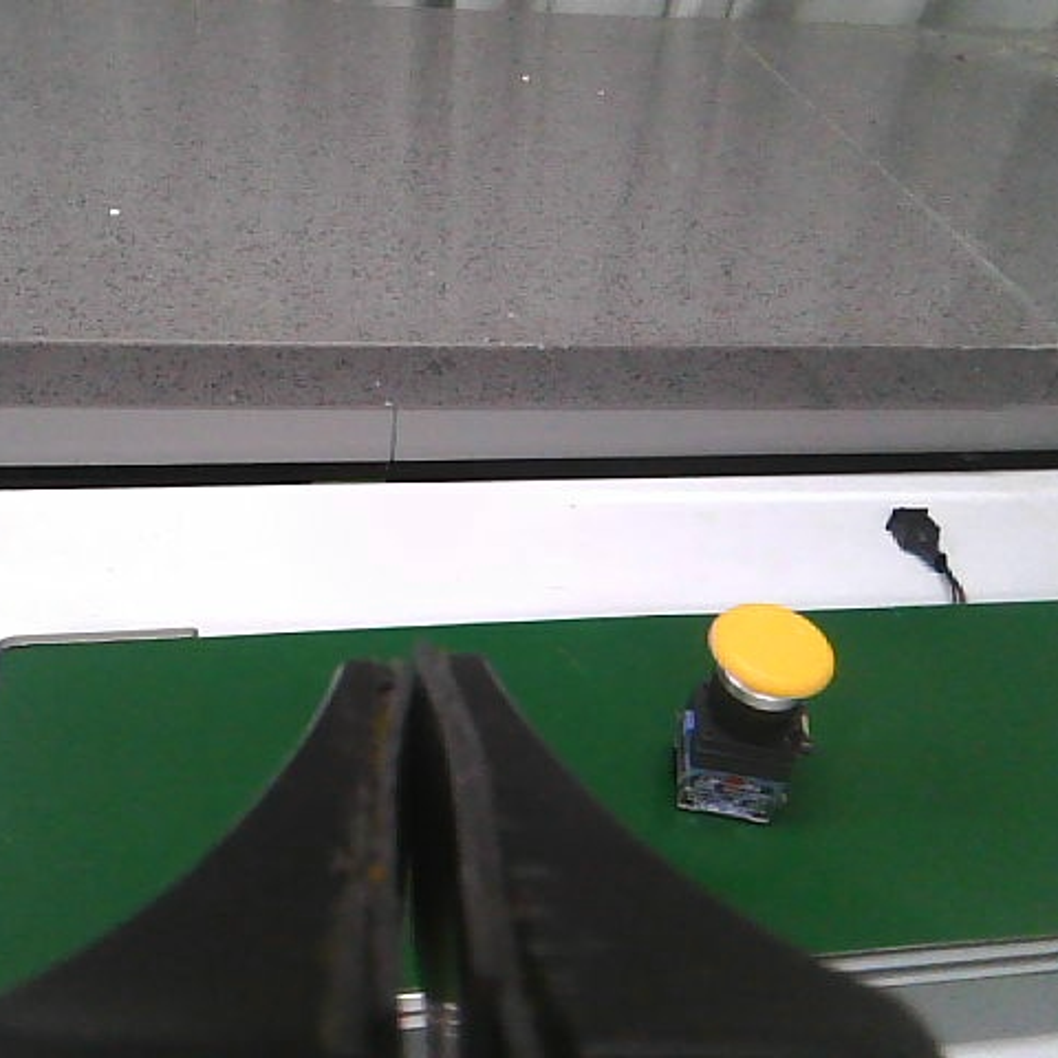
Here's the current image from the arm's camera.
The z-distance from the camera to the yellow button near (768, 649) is 35.1 centimetres.
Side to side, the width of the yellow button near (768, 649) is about 3.8 centimetres.
